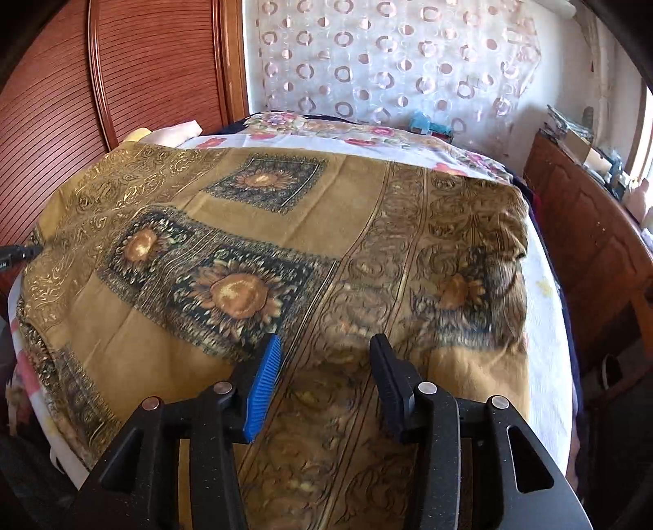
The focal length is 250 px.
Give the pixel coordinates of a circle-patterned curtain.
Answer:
(388, 61)

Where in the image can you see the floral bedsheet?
(326, 135)

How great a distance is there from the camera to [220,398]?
0.220 feet

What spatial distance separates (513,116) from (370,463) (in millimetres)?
2136

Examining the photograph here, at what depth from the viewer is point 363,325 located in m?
0.128

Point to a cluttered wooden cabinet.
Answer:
(588, 212)

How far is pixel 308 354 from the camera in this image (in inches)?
4.66

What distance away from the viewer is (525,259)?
0.565 ft

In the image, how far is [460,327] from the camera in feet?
0.404

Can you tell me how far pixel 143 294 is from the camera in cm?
13.8

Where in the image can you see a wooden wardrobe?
(122, 69)

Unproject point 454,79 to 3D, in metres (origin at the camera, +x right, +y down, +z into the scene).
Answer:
(0.916, -1.414, 1.207)

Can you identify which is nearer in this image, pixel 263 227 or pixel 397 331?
pixel 397 331

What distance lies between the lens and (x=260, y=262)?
158 millimetres

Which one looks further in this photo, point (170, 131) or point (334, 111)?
point (334, 111)

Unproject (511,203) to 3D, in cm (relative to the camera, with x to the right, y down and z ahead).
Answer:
(14.3, -5.7, 14.9)

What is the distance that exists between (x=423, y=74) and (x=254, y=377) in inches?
80.99

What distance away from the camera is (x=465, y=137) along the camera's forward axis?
4.806ft

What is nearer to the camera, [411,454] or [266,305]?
[411,454]

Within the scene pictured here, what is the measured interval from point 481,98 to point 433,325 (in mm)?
2000

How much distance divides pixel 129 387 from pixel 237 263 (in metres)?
0.102
